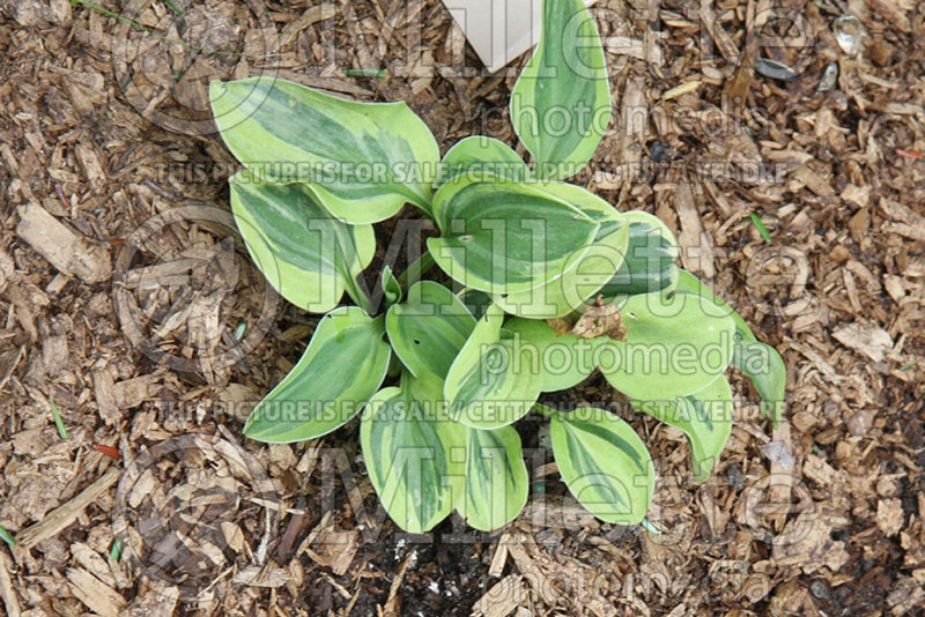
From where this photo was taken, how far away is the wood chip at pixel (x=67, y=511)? Approximately 44.5 centimeters.
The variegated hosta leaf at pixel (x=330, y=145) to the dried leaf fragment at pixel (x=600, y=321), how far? Approximately 11.1 centimeters.
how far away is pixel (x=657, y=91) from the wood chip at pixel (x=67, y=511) Approximately 29.0 centimeters.
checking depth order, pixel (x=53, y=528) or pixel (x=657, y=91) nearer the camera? Pixel (x=53, y=528).
